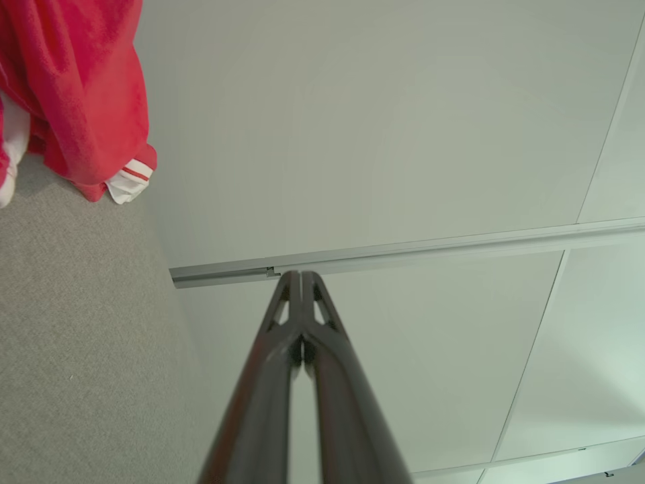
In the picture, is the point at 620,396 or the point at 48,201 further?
the point at 620,396

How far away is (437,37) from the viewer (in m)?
0.61

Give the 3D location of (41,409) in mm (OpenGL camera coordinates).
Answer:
(-170, -101, -178)

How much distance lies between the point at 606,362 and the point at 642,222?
0.56m

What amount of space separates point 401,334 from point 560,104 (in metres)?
0.67

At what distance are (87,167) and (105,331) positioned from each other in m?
0.15

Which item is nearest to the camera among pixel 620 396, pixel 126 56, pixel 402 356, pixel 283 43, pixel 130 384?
pixel 126 56

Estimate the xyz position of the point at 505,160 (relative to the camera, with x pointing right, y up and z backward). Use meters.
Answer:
(0.405, 0.179, -0.742)

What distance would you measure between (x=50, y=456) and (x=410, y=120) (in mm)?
714

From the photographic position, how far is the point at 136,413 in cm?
28.3

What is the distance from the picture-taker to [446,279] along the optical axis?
0.88 meters

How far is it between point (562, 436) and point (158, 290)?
172.6 cm

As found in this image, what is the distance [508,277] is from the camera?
90.2 cm

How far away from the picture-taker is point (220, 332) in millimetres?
866

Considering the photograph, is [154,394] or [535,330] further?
[535,330]

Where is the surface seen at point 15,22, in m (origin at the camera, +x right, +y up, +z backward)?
(-0.124, 0.089, -0.122)

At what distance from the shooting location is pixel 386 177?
727 millimetres

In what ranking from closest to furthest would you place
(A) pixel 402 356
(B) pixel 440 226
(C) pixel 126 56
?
(C) pixel 126 56
(B) pixel 440 226
(A) pixel 402 356

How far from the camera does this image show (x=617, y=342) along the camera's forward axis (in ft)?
3.57

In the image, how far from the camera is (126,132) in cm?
21.0

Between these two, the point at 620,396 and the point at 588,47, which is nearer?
the point at 588,47

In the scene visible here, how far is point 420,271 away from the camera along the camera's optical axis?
0.86m

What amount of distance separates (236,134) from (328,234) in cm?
29.8
